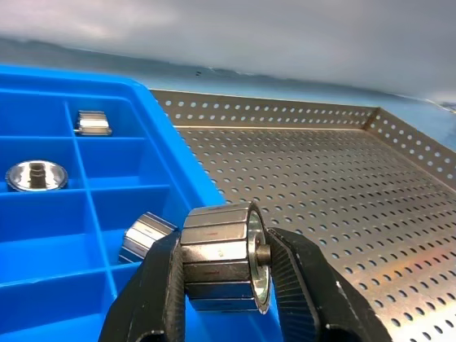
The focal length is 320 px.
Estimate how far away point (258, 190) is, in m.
0.31
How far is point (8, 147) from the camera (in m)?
0.21
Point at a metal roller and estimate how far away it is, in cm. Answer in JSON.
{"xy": [225, 250], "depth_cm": 9.3}
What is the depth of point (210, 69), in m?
0.59
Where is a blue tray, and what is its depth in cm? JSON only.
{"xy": [20, 311], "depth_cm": 14.3}
